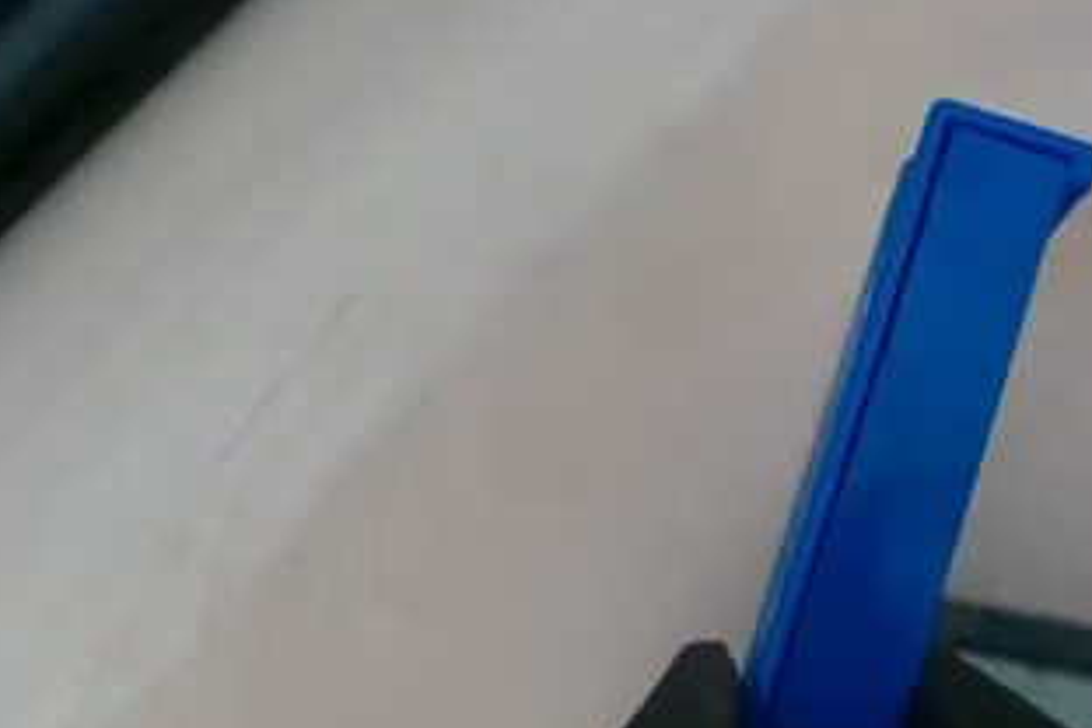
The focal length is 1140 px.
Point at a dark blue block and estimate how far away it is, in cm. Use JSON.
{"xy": [999, 176], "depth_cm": 10.4}
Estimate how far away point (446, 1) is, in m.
0.17
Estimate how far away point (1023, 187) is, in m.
0.10
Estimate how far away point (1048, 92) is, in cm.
16.3
